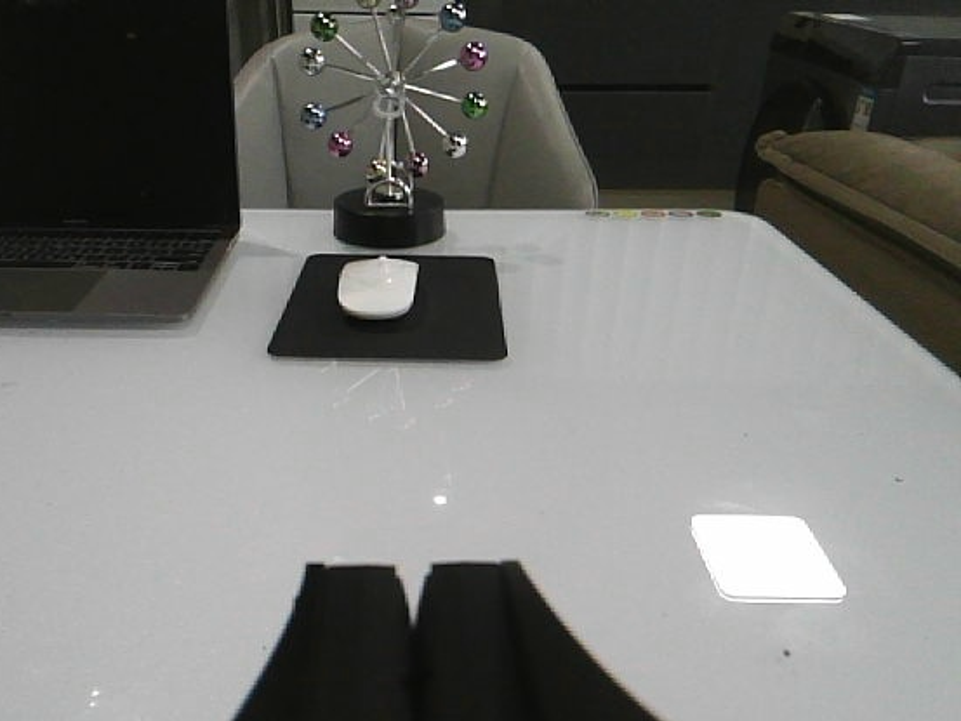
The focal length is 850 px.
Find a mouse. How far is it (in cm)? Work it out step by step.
Position in the image: (383, 287)
Opposite edges: (338, 287), (416, 287)
Size in pixels = 416 - 338 = 78 px
Real size ≈ 5.8 cm
Distance from the camera = focal length * real size / size in pixels = 850 * 5.8 / 78 = 63.2 cm
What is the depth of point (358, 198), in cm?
80.9
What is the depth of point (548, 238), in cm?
80.2
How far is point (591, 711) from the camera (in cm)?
8.1
